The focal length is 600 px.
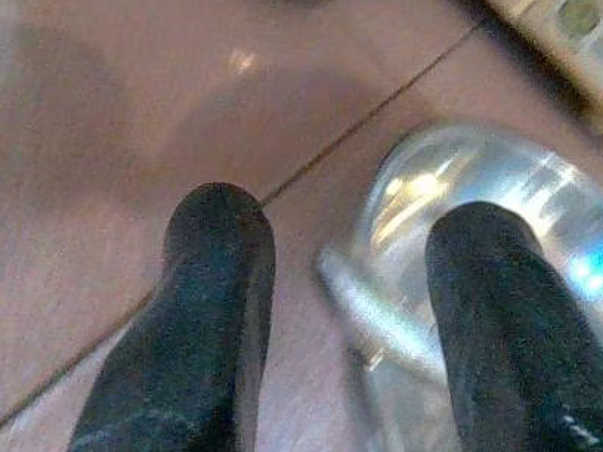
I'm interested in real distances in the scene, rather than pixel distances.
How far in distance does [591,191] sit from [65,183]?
0.618ft

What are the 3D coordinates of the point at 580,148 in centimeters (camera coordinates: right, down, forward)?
(14.9, -4.2, 31.5)

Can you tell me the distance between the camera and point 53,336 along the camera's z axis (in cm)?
12.1

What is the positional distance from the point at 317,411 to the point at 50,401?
60mm

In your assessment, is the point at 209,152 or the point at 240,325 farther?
the point at 209,152

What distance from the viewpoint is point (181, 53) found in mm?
182

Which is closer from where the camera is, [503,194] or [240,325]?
[240,325]

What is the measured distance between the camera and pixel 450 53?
0.930 ft

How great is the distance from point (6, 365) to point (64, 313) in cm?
1.5

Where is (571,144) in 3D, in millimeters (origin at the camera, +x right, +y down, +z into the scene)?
(143, -43, 311)

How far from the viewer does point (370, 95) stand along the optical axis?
0.23 meters

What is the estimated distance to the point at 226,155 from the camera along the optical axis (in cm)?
17.2

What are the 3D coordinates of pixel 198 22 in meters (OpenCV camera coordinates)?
(-0.034, -0.067, 0.193)

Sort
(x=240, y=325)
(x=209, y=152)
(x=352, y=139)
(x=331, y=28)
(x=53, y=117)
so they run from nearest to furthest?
(x=240, y=325) → (x=53, y=117) → (x=209, y=152) → (x=352, y=139) → (x=331, y=28)

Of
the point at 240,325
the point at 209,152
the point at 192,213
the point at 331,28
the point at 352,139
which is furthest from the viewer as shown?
the point at 331,28

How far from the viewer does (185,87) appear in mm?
176

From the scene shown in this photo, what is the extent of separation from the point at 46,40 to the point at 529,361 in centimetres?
14.5

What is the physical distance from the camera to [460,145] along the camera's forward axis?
0.20 m

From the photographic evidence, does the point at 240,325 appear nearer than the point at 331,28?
Yes

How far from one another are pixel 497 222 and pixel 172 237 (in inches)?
1.92

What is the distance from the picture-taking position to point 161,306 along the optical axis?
6.8cm

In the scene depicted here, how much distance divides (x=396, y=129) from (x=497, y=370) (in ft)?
0.56

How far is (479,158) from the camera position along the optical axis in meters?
0.21
